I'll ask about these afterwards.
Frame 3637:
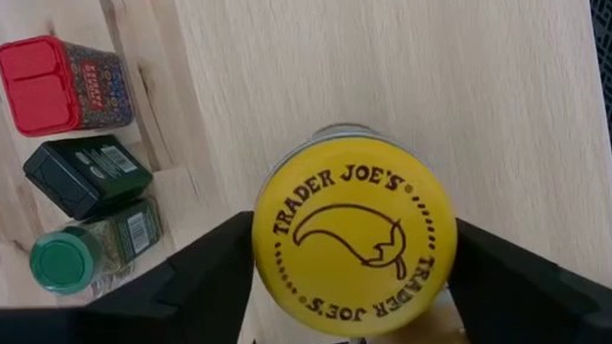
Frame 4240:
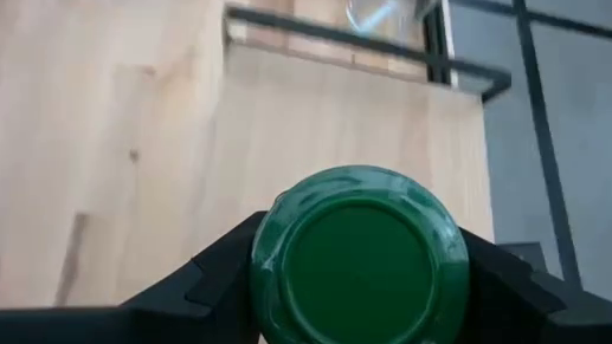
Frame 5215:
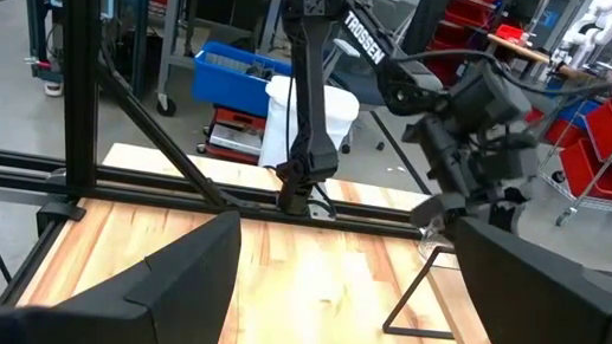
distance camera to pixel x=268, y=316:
0.545 m
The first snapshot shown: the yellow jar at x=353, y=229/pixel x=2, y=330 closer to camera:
pixel x=2, y=330
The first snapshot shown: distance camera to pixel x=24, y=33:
0.345 m
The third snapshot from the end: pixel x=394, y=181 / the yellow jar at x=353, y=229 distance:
0.014 m
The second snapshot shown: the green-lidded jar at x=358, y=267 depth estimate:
0.075 m
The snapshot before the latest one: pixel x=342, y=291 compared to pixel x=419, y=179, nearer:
pixel x=342, y=291
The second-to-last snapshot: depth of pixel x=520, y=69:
1.711 m
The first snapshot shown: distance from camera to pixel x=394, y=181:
0.083 m
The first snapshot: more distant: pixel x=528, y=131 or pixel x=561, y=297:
pixel x=528, y=131
